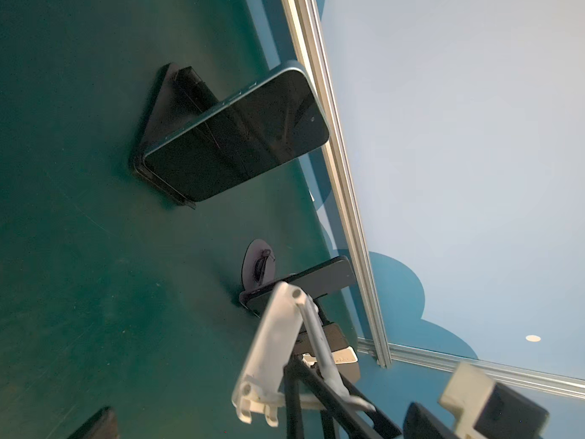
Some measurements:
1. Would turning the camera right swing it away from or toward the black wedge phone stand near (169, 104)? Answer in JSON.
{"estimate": "away from"}
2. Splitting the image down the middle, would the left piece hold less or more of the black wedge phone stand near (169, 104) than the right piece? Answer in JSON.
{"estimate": "more"}
